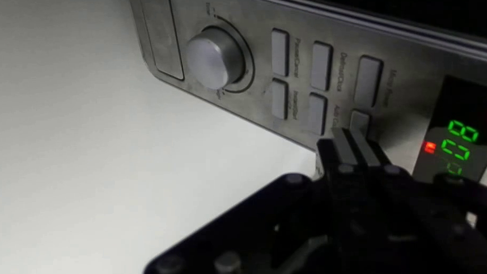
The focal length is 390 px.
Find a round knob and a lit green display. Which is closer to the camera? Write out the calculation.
Round knob: pixel (214, 57), depth: about 19.2 cm
Lit green display: pixel (460, 139), depth: about 14.7 cm
Comparison: 14.7 < 19.2
Closer: lit green display
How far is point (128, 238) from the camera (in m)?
0.330
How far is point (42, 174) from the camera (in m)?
0.238
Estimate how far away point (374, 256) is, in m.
0.085
